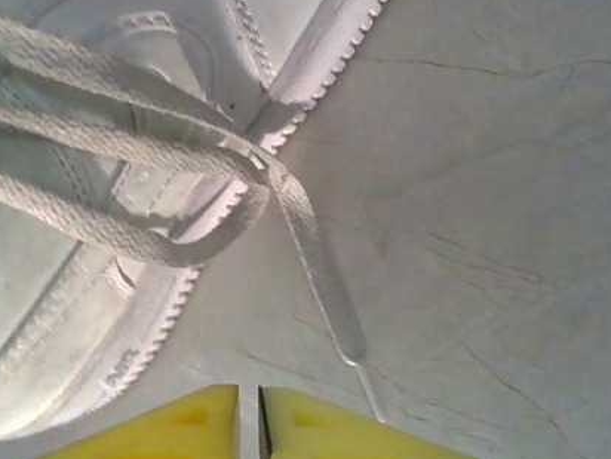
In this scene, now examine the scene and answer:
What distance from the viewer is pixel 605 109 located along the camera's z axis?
0.517 feet

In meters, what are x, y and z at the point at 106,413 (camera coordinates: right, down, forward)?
(-0.072, 0.066, 0.207)

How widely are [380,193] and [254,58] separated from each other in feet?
0.190

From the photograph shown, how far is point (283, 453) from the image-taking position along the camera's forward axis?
0.071 metres

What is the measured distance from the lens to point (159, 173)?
0.443ft

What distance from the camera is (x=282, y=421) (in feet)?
0.260

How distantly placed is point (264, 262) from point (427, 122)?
0.066 metres

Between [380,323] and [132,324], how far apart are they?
7.3 centimetres

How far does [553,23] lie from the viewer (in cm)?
16.1

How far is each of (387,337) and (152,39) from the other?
107mm

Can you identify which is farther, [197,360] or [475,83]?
[197,360]

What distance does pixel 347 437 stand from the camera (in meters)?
0.075

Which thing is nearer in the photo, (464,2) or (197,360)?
(464,2)

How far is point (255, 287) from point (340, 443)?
117mm

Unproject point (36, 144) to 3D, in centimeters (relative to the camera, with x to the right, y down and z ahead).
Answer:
(-5.4, -1.7, 11.2)

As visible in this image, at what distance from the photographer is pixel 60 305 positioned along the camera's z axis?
131 millimetres

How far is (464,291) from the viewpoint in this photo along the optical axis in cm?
16.9

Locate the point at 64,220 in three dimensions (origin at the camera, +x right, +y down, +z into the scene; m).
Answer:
(-0.050, -0.002, 0.116)

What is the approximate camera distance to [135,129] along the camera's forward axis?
0.407ft

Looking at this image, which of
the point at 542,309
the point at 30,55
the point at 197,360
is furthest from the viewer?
the point at 197,360

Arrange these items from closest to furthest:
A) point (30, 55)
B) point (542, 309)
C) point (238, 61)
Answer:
1. point (30, 55)
2. point (238, 61)
3. point (542, 309)

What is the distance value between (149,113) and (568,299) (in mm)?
117
